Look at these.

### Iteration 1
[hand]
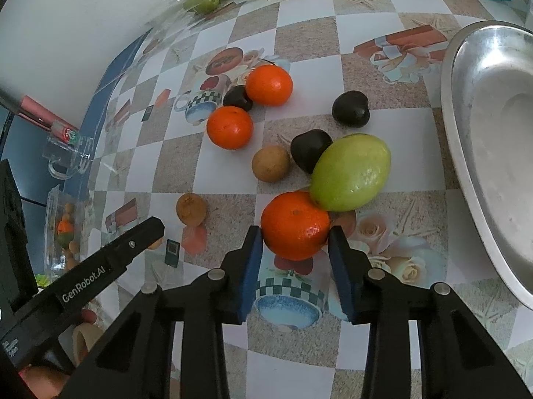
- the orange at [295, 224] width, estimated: 37mm

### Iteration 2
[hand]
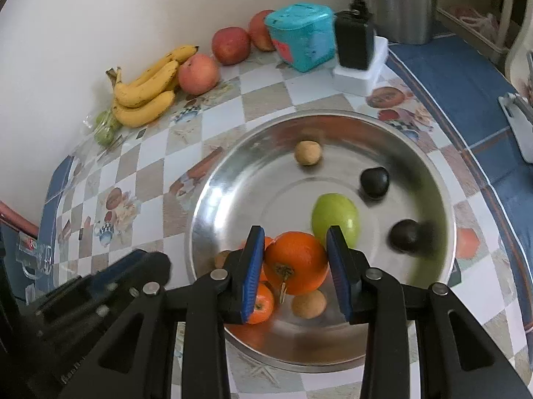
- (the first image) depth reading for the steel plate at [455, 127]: 98mm
